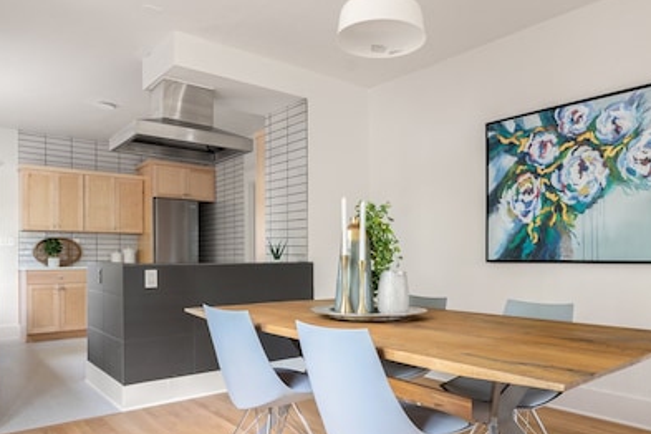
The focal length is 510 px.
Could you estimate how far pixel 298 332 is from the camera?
1.52 meters

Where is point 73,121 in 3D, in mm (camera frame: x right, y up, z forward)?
(-2725, 1011, 5887)

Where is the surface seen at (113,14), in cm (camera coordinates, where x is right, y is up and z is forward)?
(-127, 121, 332)

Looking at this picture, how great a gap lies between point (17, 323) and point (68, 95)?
289 cm

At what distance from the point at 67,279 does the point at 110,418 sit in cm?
346

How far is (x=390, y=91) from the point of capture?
4.45 meters

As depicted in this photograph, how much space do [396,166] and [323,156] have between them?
0.61 m

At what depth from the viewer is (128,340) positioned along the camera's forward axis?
129 inches

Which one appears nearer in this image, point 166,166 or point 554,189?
point 554,189

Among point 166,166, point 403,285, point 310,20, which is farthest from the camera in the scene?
point 166,166

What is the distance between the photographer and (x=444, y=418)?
5.21ft

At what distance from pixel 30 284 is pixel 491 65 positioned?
5220mm

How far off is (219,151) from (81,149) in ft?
10.7

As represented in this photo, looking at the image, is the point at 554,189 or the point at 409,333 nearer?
the point at 409,333

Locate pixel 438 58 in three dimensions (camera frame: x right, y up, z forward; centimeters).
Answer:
(86, 118, 396)

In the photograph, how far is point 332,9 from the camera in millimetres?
3228

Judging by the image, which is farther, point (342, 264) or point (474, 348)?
point (342, 264)

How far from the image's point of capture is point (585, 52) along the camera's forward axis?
3.12 metres

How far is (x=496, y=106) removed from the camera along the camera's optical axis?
11.8ft

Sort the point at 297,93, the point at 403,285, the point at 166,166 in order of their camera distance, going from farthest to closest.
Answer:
1. the point at 166,166
2. the point at 297,93
3. the point at 403,285

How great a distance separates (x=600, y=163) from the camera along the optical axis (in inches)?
116

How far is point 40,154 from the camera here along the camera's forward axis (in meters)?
6.45

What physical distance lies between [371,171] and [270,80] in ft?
3.81
